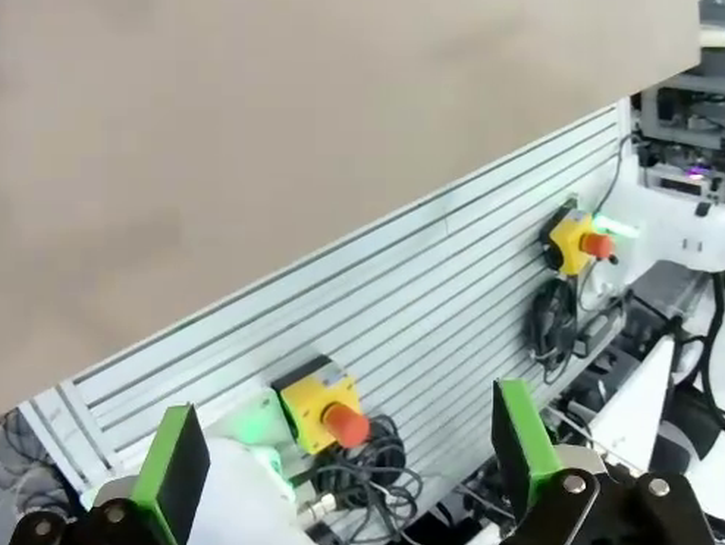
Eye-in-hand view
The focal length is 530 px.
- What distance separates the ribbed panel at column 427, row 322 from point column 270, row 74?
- 45.8 centimetres
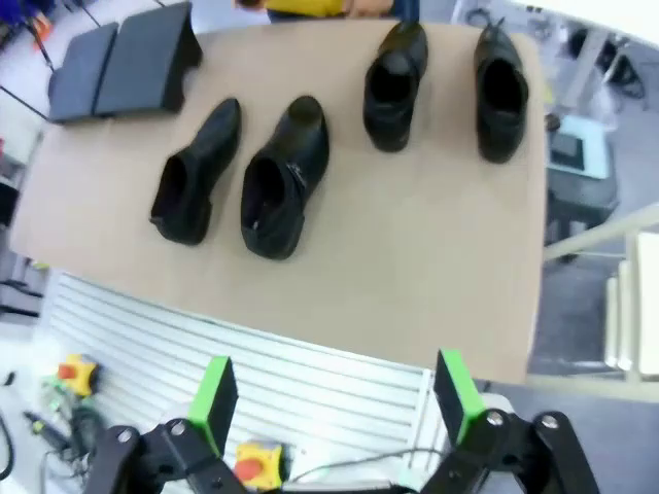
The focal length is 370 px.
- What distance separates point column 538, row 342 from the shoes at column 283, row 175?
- 118.0 centimetres
